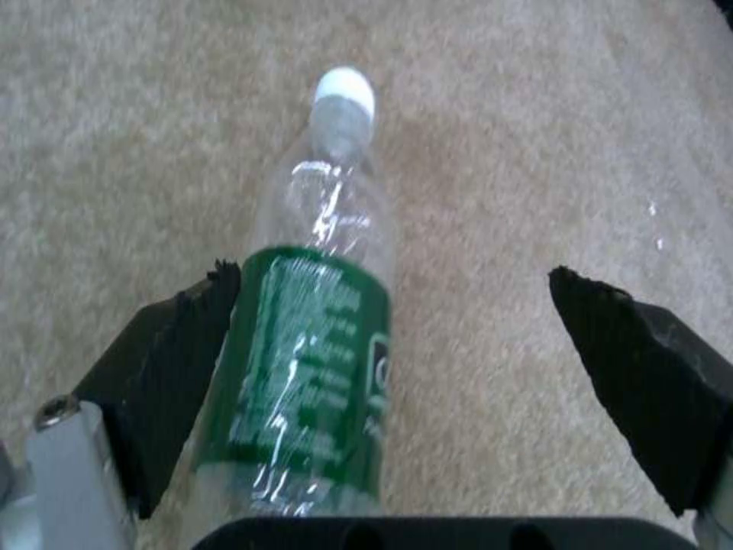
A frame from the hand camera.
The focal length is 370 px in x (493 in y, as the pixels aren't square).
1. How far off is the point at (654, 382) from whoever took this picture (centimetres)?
Looks like 8.3 centimeters.
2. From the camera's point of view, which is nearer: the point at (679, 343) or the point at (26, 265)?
Closer: the point at (679, 343)
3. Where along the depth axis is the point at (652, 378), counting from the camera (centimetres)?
8.4 centimeters, roughly.
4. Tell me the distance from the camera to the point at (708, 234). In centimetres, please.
About 33.5 centimeters from the camera.
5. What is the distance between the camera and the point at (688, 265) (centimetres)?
It's about 30.4 centimeters away.
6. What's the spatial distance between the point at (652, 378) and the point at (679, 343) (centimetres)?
The distance is about 0.8 centimeters.
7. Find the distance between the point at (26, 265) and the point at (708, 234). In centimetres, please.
Straight line: 48.4 centimeters.
